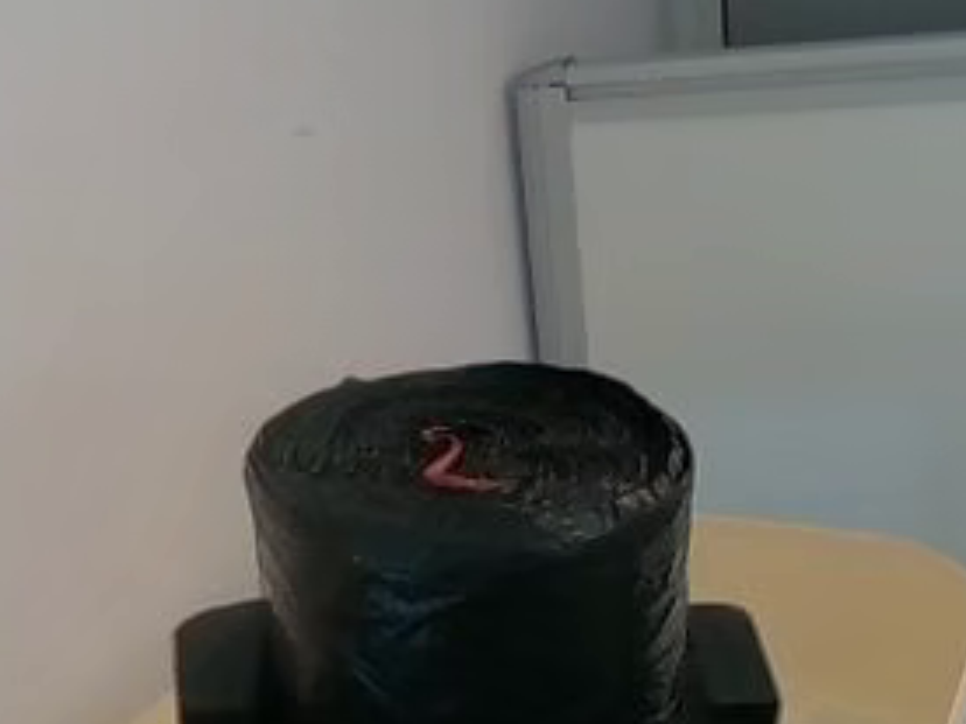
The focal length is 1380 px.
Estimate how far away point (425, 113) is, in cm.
65.6
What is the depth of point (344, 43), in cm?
58.6
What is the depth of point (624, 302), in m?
0.758
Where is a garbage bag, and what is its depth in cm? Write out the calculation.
Pixel: (467, 599)
Edges: (293, 677), (680, 638)
Apparent span = sqrt((680 - 293)^2 + (677 - 638)^2) = 389 px
Physical span ≈ 4.2 cm
Distance from the camera = focal length * physical span / apparent span = 1380 * 4.2 / 389 = 14.9 cm
